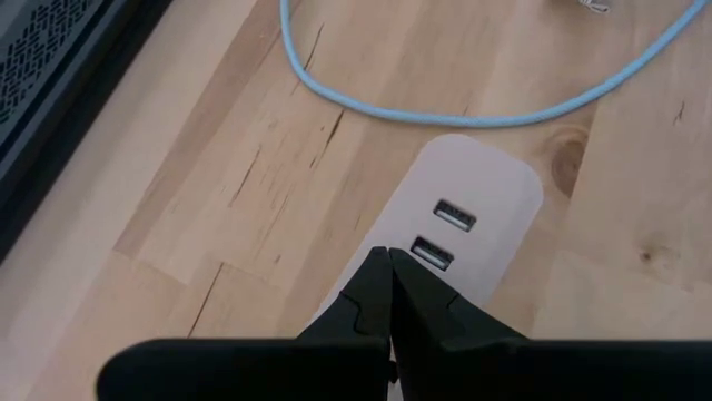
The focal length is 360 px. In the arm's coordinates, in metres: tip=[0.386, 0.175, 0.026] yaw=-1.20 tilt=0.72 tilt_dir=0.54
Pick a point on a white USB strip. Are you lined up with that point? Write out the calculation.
White USB strip: at (473, 206)
Spot straight below the gripper: (397, 279)
Error right in the image ≈ 0.031 m
Error up in the image ≈ 0.027 m
Image right, in the arm's axes = (cos(yaw), sin(yaw)) = (cos(-1.20), sin(-1.20)) = (0.362, -0.932)
Image up, in the arm's axes = (-sin(yaw), cos(yaw)) = (0.932, 0.362)
Move = error right × image right + error up × image up = 0.031 × (0.362, -0.932) + 0.027 × (0.932, 0.362) = (0.036, -0.019) m
Target = tip + move = (0.386, 0.175) + (0.036, -0.019) = (0.422, 0.156) m
Distance to move = √(0.036² + (-0.019)²) = 0.041 m
Lined up (within 0.02 m)? 0.041 ≥ 0.02, so no
